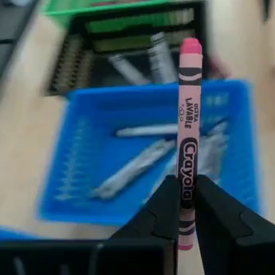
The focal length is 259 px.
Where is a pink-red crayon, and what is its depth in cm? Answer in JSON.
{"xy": [187, 115], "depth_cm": 9.7}
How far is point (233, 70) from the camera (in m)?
0.282
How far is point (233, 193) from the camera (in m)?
0.199
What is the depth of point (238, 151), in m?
0.196
